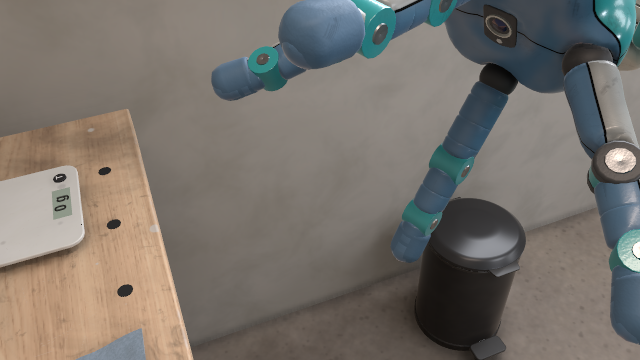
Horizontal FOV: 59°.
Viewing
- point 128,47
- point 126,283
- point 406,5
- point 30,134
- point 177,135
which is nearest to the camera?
point 406,5

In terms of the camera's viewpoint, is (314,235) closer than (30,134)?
No

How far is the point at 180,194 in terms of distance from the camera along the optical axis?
1264mm

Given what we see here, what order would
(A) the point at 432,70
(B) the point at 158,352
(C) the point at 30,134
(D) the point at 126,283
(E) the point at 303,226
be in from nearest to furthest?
1. (B) the point at 158,352
2. (D) the point at 126,283
3. (C) the point at 30,134
4. (A) the point at 432,70
5. (E) the point at 303,226

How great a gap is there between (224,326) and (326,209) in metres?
0.472

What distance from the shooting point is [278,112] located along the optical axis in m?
1.226

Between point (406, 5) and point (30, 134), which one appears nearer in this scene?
point (406, 5)

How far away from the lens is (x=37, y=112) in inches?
40.34

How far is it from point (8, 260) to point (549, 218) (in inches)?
66.58

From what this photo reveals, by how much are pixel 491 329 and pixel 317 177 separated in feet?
2.154

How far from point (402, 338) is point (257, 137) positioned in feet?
2.506

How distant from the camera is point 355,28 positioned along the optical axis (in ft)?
0.433

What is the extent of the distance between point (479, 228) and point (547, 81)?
1.234m

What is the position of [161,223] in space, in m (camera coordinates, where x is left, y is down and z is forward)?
(0.363, 0.100, 1.295)

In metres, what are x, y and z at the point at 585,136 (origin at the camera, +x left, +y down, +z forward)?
(-0.086, -0.014, 0.184)

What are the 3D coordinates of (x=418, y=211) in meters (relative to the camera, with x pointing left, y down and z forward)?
(-0.045, 0.014, 0.260)

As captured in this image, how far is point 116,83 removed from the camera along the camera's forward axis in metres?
1.047

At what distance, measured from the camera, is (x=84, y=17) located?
3.128ft

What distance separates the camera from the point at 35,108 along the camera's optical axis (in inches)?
40.11

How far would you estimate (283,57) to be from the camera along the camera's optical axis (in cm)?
22.9

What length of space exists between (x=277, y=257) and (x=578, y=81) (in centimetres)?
136.8

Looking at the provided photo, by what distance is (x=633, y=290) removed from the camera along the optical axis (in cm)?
15.8

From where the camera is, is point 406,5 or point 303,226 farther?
point 303,226
